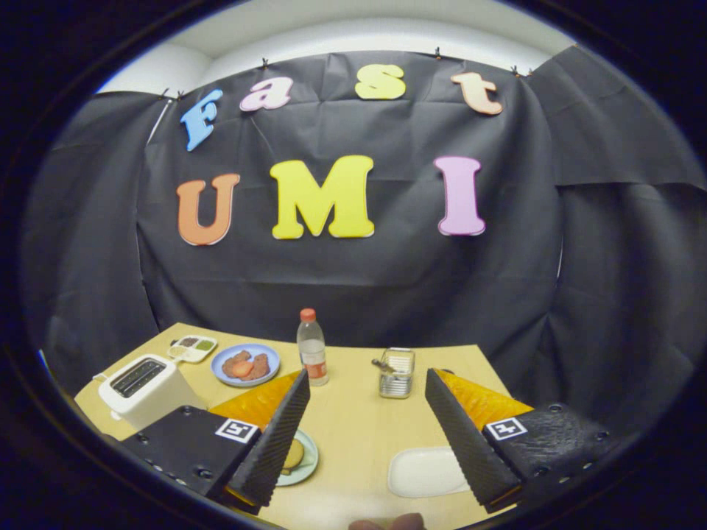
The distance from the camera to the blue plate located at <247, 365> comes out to 22 in.
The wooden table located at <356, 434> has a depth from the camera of 14 in.
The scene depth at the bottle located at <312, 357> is 19 in.
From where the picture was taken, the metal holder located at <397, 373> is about 19 in away.
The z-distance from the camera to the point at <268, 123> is 28 in.
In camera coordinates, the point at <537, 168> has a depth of 24 in.
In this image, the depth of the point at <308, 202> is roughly 31 in.
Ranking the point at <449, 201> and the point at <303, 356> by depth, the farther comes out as the point at <449, 201>.
